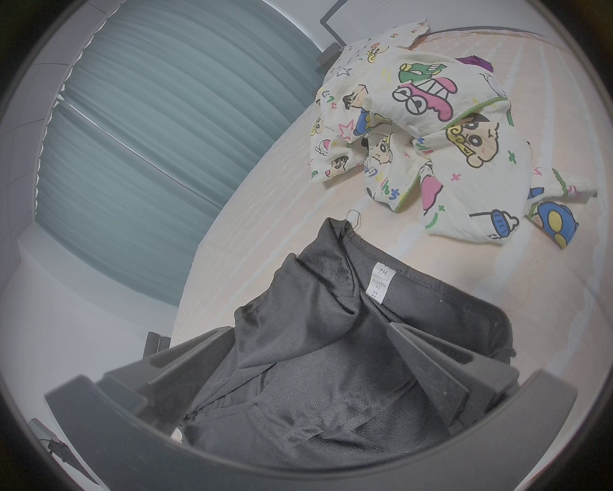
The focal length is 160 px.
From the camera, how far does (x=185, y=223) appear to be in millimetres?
1417

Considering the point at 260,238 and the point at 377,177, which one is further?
the point at 260,238

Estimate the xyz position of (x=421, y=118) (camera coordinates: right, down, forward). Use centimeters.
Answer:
(8.3, -9.2, 8.5)

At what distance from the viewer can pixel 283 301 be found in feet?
0.60

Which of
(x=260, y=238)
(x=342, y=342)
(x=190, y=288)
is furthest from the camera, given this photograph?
(x=190, y=288)

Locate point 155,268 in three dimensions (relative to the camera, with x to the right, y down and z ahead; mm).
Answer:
(-1777, 254, 1511)

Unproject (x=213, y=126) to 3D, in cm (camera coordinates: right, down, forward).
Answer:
(-75.8, -97.2, 105.5)

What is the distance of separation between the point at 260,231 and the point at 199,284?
0.45 meters

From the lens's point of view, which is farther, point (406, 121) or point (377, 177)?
point (377, 177)

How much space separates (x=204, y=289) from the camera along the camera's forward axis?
1.643 feet

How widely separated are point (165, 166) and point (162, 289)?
5.049 feet

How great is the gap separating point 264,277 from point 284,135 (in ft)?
3.26

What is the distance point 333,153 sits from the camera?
21.5cm

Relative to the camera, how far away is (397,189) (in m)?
0.13

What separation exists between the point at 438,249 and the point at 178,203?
180.1cm

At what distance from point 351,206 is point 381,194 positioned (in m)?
0.06

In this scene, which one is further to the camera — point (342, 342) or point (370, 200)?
point (370, 200)

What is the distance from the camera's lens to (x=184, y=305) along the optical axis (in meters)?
0.70

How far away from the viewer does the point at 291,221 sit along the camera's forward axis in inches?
11.61

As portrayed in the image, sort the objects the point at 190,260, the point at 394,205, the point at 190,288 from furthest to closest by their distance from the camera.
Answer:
the point at 190,260
the point at 190,288
the point at 394,205

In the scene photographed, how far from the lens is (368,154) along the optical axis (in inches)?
6.93

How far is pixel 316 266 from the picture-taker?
0.18 m

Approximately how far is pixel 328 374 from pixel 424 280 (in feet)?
0.34
